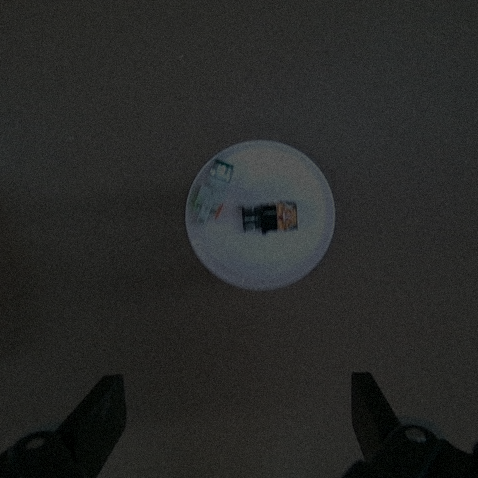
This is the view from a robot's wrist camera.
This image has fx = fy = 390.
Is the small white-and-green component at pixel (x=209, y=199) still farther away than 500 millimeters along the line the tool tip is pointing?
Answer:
no
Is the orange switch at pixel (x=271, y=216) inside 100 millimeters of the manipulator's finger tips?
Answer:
no
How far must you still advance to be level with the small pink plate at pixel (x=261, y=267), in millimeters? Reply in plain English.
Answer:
342 millimeters more.
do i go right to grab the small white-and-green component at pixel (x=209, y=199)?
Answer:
no
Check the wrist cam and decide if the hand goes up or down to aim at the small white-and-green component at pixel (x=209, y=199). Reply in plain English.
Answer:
Up, in the camera frame.
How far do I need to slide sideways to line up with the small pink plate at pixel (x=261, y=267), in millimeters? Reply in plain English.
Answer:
Looks like 12 millimeters right.
